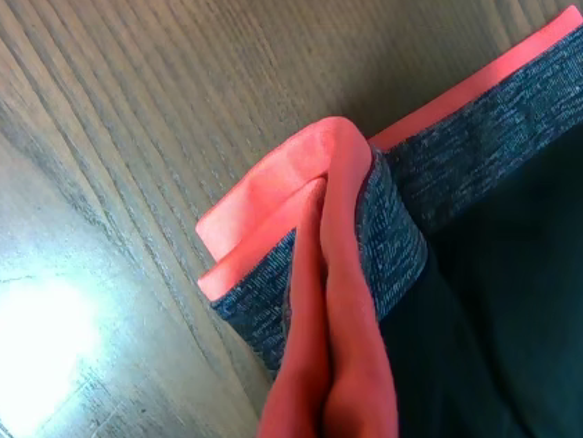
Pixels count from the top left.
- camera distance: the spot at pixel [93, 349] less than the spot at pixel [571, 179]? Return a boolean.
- true
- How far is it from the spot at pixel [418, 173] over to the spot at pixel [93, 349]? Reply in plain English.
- Just about 147 millimeters.
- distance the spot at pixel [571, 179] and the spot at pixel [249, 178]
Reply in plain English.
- I'd say 157 millimeters.
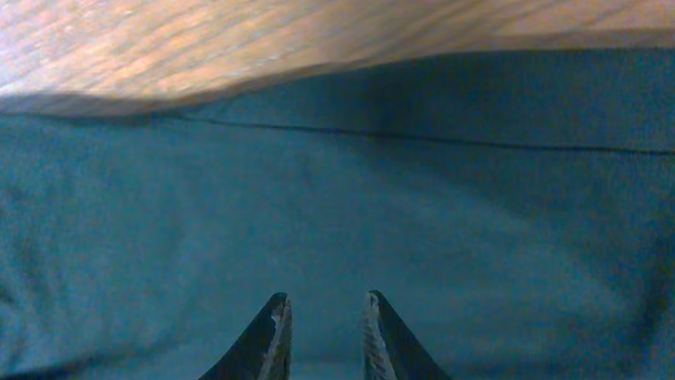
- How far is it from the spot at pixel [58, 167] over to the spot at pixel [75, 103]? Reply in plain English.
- Just about 34 millimeters.
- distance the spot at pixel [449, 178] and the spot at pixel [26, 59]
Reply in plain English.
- I'd say 206 millimeters.
